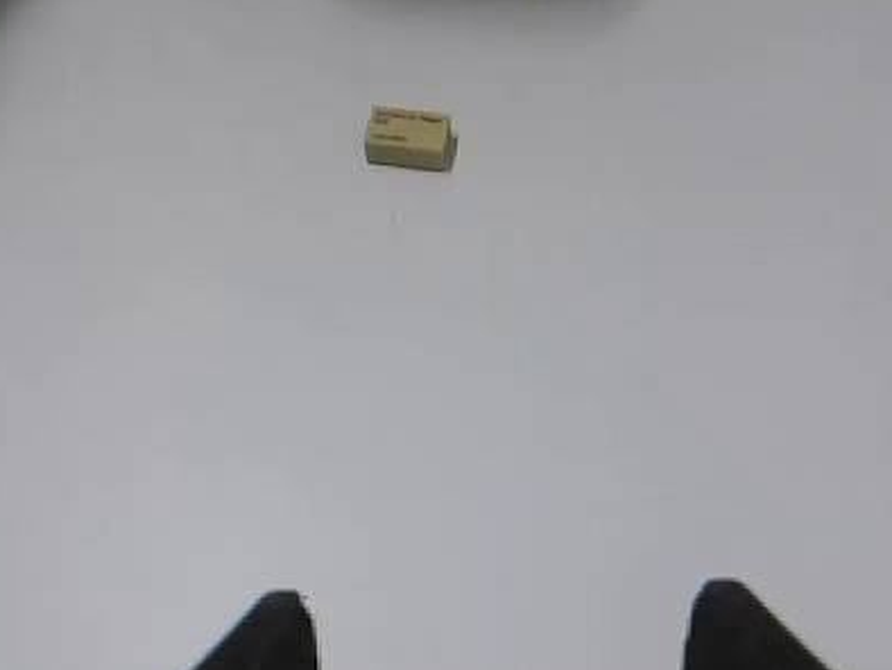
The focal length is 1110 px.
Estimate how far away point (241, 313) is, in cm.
40.0
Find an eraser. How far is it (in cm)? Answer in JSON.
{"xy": [406, 136], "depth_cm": 43.5}
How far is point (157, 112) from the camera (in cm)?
45.0
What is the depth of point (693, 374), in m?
0.39
